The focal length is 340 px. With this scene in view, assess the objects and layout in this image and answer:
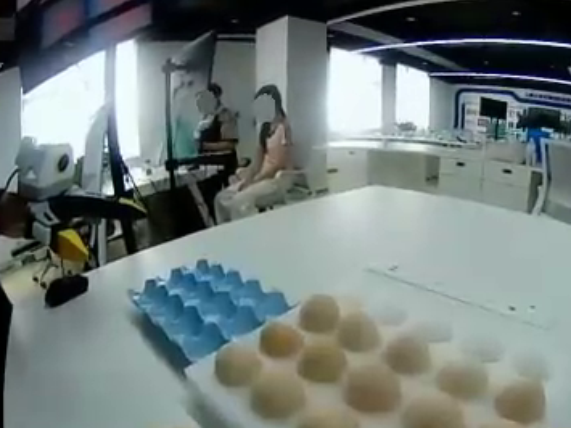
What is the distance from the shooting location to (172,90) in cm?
191.5

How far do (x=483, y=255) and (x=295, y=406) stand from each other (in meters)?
0.47

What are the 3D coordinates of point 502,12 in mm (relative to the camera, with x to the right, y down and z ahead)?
(2699, -3036, 3397)

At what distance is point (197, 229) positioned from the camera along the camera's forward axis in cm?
237.1

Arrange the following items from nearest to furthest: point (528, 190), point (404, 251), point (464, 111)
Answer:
point (404, 251) < point (528, 190) < point (464, 111)

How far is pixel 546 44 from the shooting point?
3.70 m

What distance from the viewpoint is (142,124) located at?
4.23 meters

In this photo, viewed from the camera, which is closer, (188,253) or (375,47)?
(188,253)

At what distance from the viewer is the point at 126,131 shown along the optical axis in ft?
13.44

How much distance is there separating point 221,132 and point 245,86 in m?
2.63

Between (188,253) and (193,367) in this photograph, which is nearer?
(193,367)

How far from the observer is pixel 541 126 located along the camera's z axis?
13.731 feet

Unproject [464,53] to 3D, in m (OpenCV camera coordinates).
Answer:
(3.360, -3.492, 5.713)

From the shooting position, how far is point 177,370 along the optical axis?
0.32 meters

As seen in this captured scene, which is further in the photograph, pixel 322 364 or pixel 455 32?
pixel 455 32

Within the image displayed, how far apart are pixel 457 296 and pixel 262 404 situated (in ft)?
1.01

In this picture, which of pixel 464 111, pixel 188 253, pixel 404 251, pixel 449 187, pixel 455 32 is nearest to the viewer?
pixel 404 251

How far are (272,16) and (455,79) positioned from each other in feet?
15.39

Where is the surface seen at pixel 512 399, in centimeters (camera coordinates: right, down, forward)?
(15.5, 12.8, 17.0)

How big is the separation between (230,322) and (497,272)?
407mm

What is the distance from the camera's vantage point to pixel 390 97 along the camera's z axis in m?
6.40

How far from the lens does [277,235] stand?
2.329ft

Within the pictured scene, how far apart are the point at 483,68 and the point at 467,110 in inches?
43.22
